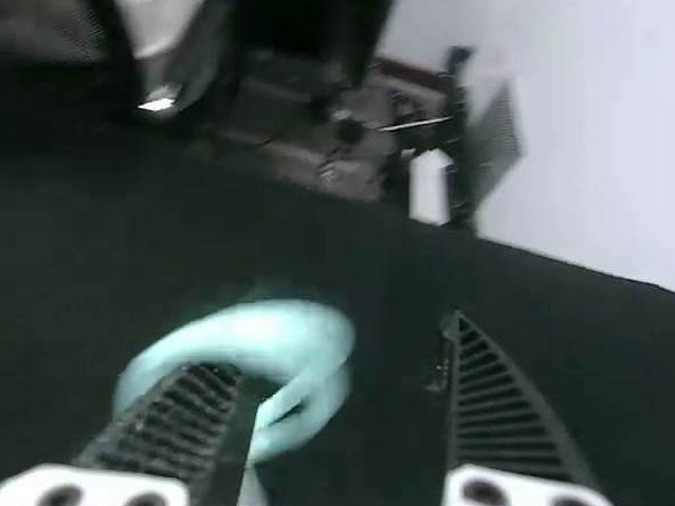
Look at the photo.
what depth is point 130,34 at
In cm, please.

57.2 centimeters, roughly.

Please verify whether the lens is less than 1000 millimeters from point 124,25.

yep

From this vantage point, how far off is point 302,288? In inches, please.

Point 302,288 sits about 16.1 inches away.

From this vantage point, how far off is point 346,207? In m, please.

About 0.458 meters from the camera.

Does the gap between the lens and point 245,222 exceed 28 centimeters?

yep

